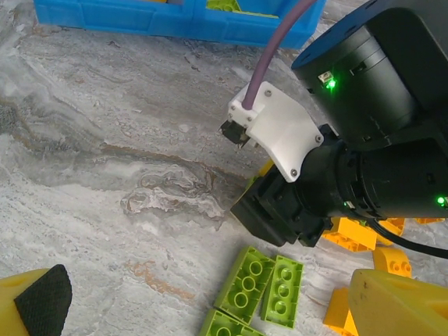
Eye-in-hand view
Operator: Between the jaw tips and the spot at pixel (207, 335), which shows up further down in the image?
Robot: the spot at pixel (207, 335)
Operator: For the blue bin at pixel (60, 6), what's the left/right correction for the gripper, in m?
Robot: left by 0.139
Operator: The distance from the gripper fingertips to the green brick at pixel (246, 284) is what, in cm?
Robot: 21.4
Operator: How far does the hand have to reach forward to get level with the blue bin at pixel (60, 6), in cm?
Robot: 25.8
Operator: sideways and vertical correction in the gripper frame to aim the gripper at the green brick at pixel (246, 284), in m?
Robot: right by 0.039, down by 0.150
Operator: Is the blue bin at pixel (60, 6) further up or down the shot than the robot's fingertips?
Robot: up
